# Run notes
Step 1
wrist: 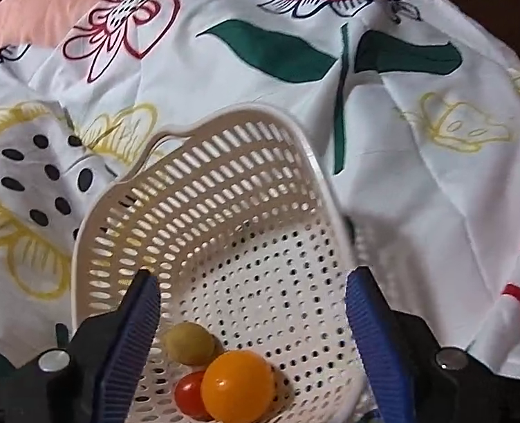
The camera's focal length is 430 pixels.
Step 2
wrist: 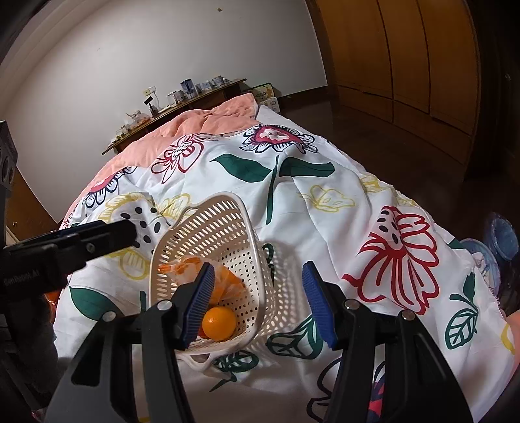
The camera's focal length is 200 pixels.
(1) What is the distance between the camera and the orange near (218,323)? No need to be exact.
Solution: 19cm.
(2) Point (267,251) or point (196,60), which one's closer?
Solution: Point (267,251).
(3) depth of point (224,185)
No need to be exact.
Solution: 35cm.
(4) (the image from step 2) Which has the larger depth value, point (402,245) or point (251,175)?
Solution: Point (251,175).
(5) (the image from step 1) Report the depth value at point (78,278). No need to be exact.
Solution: 24cm.
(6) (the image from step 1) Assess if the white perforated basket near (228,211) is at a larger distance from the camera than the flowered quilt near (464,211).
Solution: Yes.
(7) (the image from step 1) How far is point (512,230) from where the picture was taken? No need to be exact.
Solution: 22cm.
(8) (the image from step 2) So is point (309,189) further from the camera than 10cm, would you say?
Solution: Yes.
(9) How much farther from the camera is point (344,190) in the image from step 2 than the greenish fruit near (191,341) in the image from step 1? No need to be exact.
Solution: 7cm.
